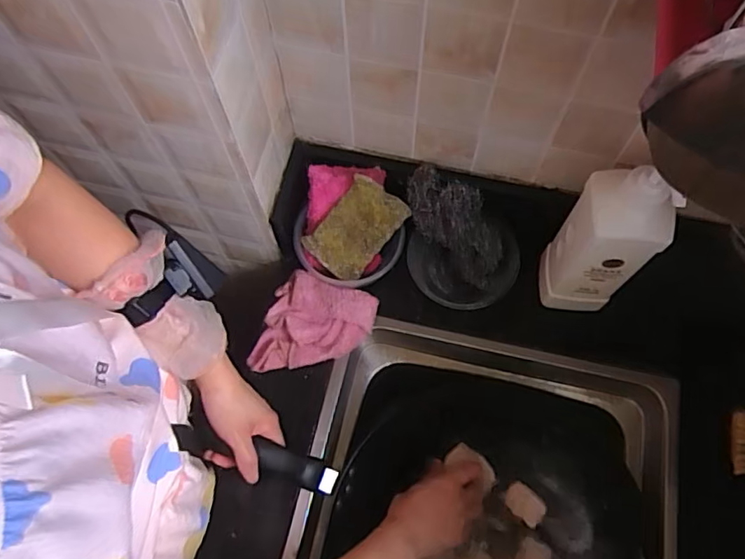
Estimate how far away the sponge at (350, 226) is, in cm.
65.8
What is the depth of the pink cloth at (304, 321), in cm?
66.3
